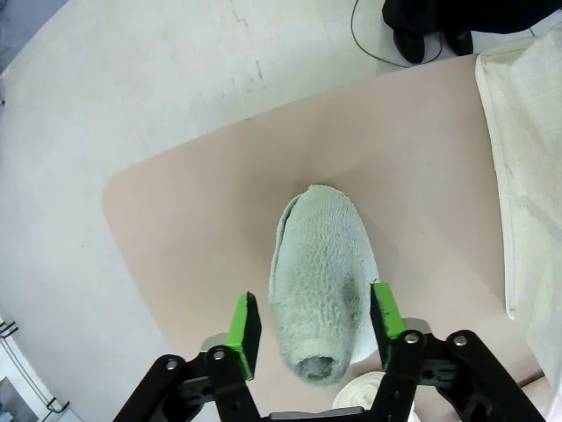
The distance from the camera to the cone seen at x=320, y=281 comes out to 13.5 cm.
From the lens, the point at x=90, y=135 is about 133.8 cm away.
The point at x=100, y=92 sits 125.5 cm from the camera.
Measured from the camera, the point at x=472, y=127 is 23.5 cm away.
The segment joining the cone seen at x=320, y=281 and the point at x=90, y=135 has a length of 158.2 cm.
The range from the camera to the point at x=128, y=117 is 126.0 cm.
The distance from the camera to the point at x=129, y=22 is 111.9 cm.
The photo places the point at x=533, y=235 at a depth of 19.3 cm.
